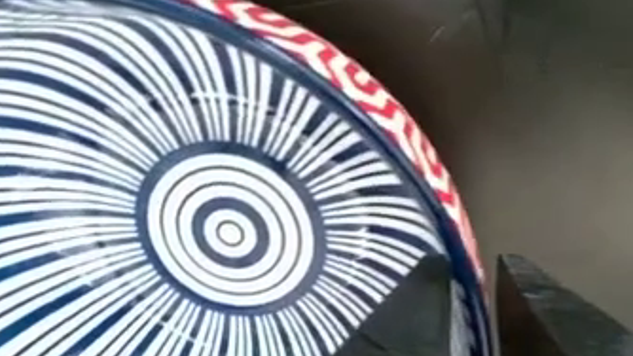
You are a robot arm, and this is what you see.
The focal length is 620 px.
Prompt: Say the depth of the red bowl at pixel 203,224. No need to be exact. Don't use digits.
Response: Fifteen centimetres.

Prompt: Not the pixel distance, the real one: how far is the red bowl at pixel 203,224 from the point at 330,324? No need to be exact. Don't use digits.
Response: Four centimetres.

Prompt: Could you estimate how far the point at 544,160 is from the camera? No need to be exact. Don't use digits.
Response: Thirteen centimetres.

Prompt: the point at 330,324 further than 9 centimetres from cam
(yes/no)
Response: Yes.

Prompt: How far does the point at 237,106 lie from the point of view of this shot? No need to be exact. Don't use digits.
Response: Thirteen centimetres.

Prompt: Tell me the distance from the camera to the point at 518,243. No need to be exact. Don't use digits.
Response: Fourteen centimetres.

